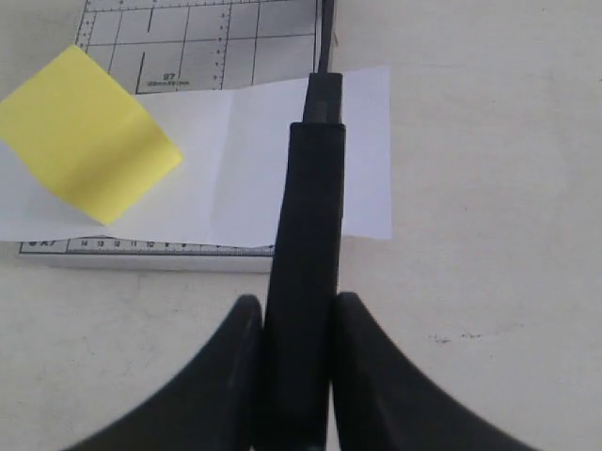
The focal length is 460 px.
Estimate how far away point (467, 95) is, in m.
0.32
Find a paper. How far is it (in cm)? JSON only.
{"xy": [82, 135], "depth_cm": 22.7}
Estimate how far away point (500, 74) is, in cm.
31.7
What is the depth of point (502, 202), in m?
0.28
